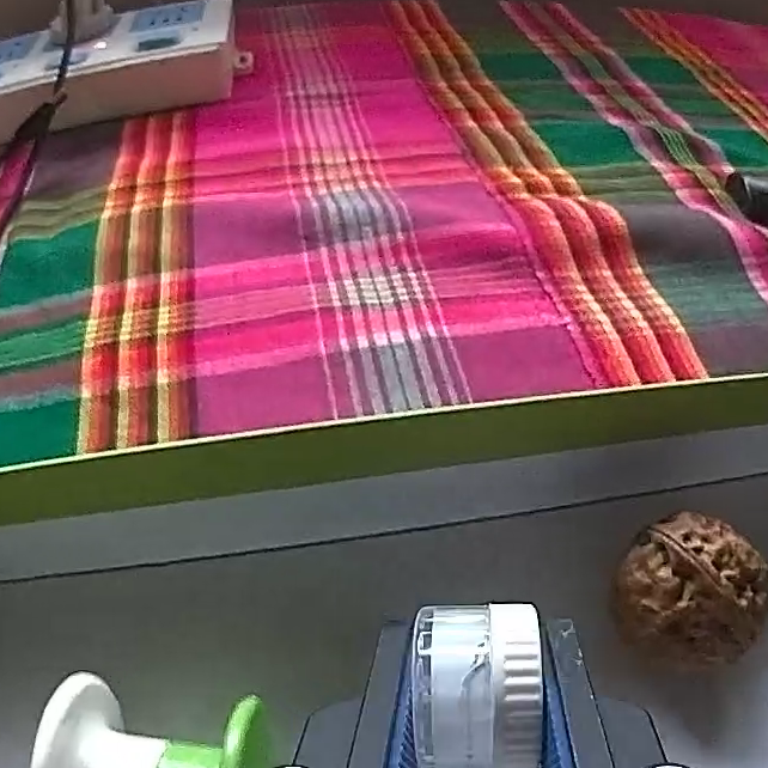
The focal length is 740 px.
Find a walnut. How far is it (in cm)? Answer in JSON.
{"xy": [694, 595], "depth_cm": 12.2}
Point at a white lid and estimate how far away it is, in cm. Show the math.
Pixel: (476, 690)
Edge pixels: (409, 691), (545, 688)
Size in pixels = sqrt((545 - 409)^2 + (691 - 688)^2) = 136 px
Real size: about 1.9 cm
Depth = focal length * real size / size in pixels = 740 * 1.9 / 136 = 10.3 cm
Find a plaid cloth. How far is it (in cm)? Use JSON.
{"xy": [357, 266], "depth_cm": 20.2}
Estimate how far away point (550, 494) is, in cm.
14.9
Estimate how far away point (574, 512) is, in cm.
15.4
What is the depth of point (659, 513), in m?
0.16
